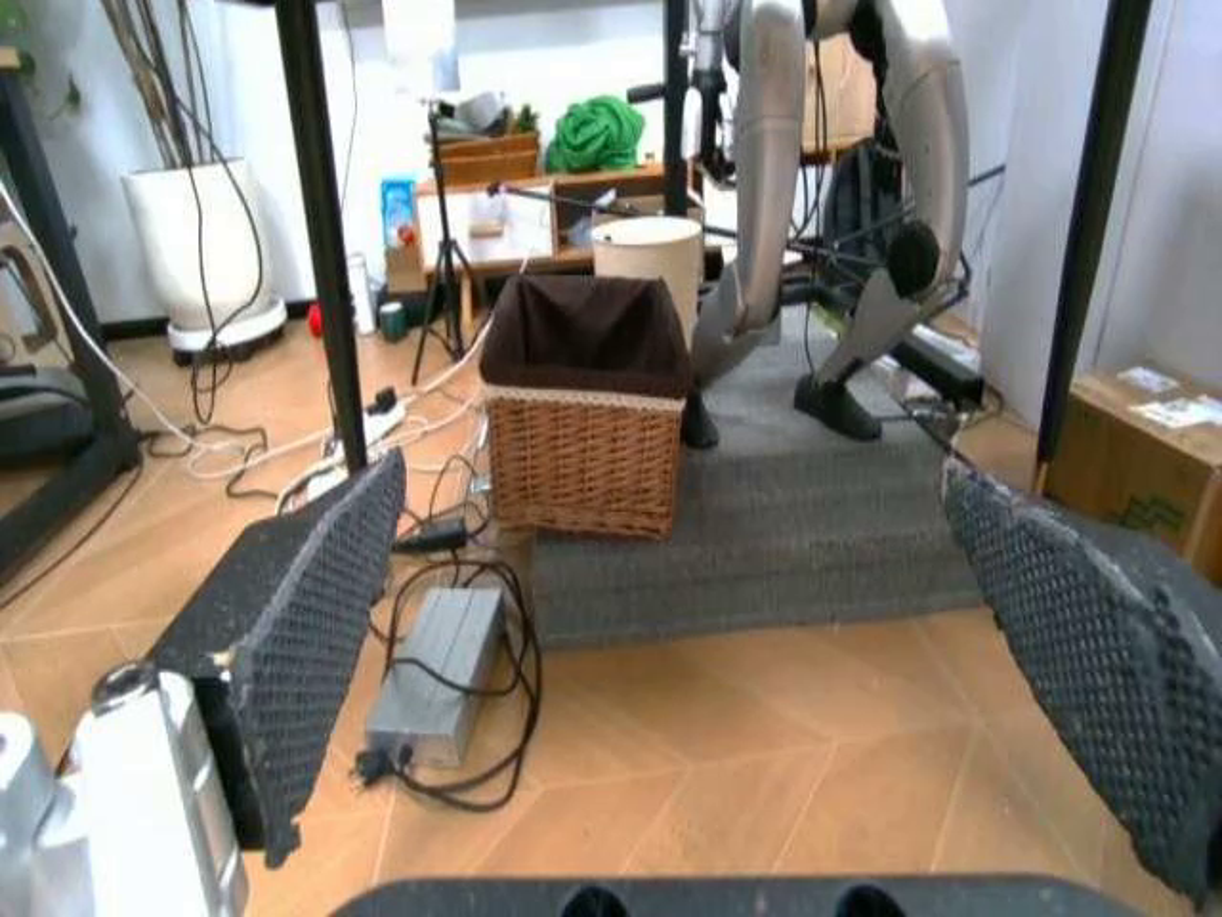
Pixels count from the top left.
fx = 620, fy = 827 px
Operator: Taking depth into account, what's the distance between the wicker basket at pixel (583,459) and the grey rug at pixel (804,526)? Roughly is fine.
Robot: 37 cm
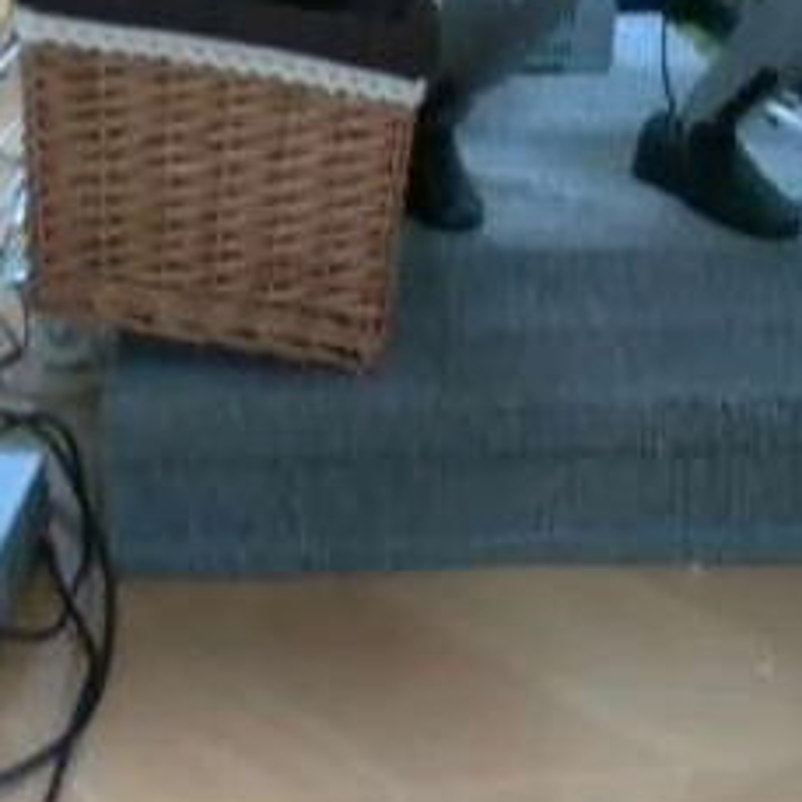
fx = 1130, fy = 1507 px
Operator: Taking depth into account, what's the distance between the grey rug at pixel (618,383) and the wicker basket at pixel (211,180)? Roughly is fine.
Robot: 35 cm
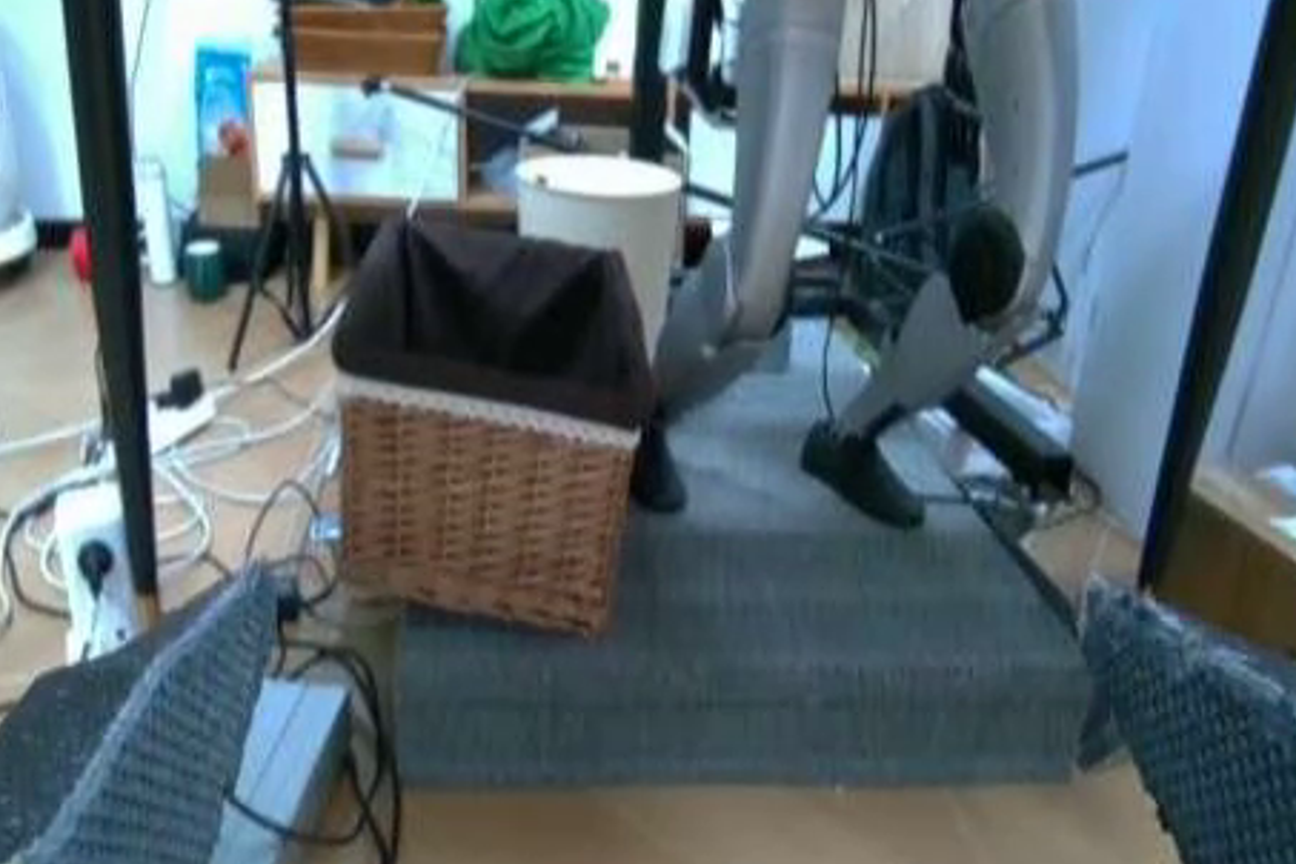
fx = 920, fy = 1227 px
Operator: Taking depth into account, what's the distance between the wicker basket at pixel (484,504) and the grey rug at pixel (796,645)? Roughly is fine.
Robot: 36 cm
